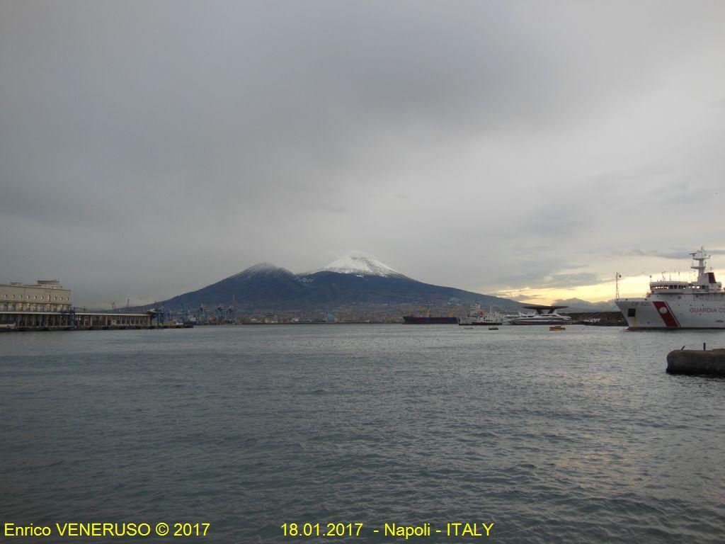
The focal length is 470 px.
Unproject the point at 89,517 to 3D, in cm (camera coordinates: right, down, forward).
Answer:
(-584, 525, 998)

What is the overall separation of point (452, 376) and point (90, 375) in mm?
27381

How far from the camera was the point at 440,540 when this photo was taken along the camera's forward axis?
901 centimetres

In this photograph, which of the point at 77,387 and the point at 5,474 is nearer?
the point at 5,474

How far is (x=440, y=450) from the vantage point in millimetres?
14711

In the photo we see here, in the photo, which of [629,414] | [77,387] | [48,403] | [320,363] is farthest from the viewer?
[320,363]

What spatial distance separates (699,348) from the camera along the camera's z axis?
50.6 metres

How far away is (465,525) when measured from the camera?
9547mm

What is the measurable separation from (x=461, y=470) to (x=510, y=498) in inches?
80.1

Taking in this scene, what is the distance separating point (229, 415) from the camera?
20500mm

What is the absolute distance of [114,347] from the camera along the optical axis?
73.7m

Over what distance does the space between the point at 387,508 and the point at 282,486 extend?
9.48 ft

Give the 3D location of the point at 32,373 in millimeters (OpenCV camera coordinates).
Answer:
(-26002, 7998, 36719)

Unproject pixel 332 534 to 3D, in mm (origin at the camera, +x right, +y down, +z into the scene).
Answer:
(-595, 5189, 9227)

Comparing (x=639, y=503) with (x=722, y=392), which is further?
(x=722, y=392)

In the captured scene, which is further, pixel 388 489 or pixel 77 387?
pixel 77 387

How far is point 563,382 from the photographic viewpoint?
98.7 ft

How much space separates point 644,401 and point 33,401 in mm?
30666

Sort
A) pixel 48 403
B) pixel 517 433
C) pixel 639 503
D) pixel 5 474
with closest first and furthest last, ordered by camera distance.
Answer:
pixel 639 503
pixel 5 474
pixel 517 433
pixel 48 403

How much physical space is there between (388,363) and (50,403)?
2832cm

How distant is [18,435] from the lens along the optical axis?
16844 mm

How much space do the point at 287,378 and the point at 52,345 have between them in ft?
200

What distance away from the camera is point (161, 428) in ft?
58.8
